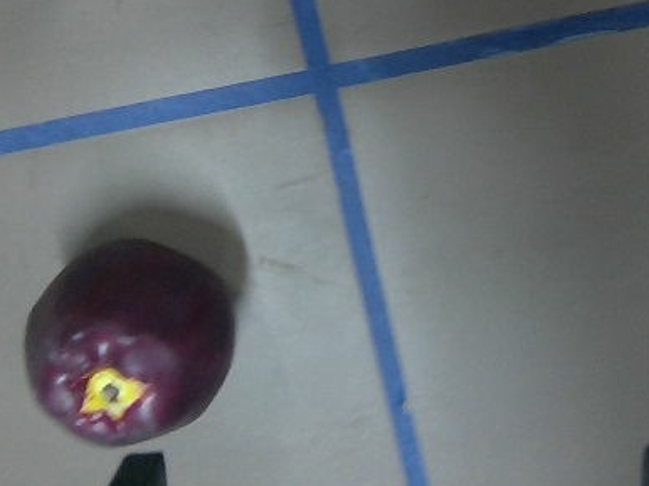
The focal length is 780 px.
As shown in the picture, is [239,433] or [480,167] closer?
[480,167]

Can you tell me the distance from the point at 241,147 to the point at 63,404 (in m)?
0.120

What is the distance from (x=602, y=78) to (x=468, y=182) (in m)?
0.068

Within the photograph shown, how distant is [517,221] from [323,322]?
0.096 meters

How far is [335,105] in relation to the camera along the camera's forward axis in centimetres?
31.7

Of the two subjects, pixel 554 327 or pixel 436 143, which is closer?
pixel 436 143

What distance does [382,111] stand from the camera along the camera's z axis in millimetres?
317

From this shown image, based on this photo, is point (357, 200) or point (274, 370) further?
point (274, 370)

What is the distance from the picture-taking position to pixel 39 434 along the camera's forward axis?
376 mm

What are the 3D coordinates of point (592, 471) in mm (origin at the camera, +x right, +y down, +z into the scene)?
(127, 108, 375)

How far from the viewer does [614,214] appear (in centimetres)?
32.9

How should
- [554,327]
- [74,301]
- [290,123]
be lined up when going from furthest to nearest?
[554,327], [290,123], [74,301]

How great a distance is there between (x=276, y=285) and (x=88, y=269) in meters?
0.083

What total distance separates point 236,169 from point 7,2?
0.367 feet

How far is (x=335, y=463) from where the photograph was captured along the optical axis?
1.238 feet

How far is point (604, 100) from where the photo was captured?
31.2 centimetres

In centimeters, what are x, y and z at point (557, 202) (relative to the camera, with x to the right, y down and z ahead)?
(9.9, -1.7, 32.8)

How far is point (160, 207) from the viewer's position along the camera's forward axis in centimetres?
33.5

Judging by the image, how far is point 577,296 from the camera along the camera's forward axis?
0.343 meters

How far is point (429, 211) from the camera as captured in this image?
0.331m

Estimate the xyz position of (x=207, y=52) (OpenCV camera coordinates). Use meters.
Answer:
(-0.047, -0.077, 0.311)

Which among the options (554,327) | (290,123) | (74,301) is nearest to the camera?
(74,301)

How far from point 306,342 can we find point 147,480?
8.61 inches
